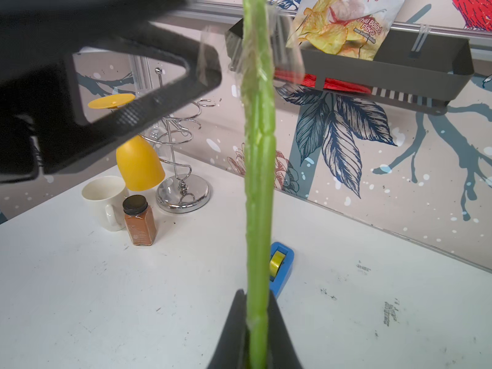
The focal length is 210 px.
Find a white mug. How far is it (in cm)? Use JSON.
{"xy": [97, 190], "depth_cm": 46.3}
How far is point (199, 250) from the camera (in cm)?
46.9
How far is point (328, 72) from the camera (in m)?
0.347
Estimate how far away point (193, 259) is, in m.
0.448
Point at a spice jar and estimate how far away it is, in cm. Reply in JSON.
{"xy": [140, 223], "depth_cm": 42.0}
